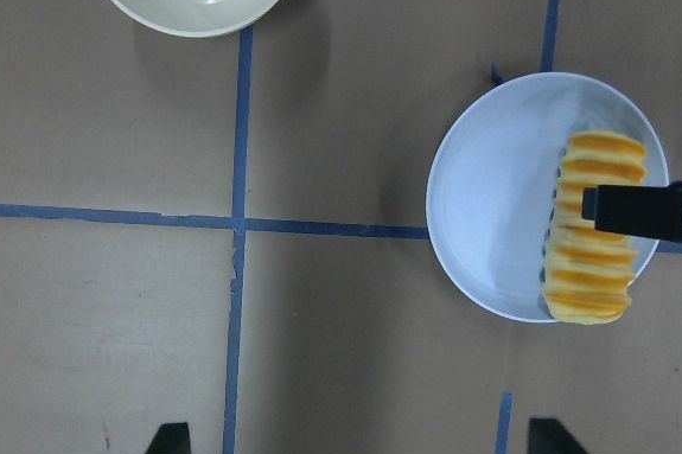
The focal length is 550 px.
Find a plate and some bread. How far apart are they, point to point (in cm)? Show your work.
Plate: at (490, 193), depth ≈ 45.6 cm
Bread: at (587, 261), depth ≈ 41.6 cm
Difference across the image ≈ 8.2 cm
Depth difference = 45.6 - 41.6 = 4.0 cm
Distance = √(difference across the image² + depth difference²) = √(8.2² + 4.0²) = 9.1 cm
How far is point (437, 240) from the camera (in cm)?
43.5
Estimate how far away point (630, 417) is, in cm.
49.3
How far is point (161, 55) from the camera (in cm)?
43.2
